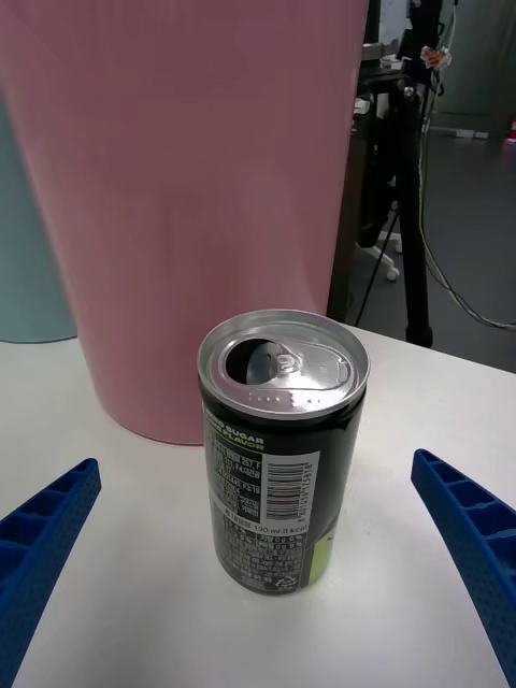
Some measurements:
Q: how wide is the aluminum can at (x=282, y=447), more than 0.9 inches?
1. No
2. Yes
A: 2
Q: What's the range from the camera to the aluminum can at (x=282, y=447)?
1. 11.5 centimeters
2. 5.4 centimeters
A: 1
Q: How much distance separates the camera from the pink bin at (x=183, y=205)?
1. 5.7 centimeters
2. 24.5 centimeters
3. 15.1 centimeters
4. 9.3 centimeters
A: 3
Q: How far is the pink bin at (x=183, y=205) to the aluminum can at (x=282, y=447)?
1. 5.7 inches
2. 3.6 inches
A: 2
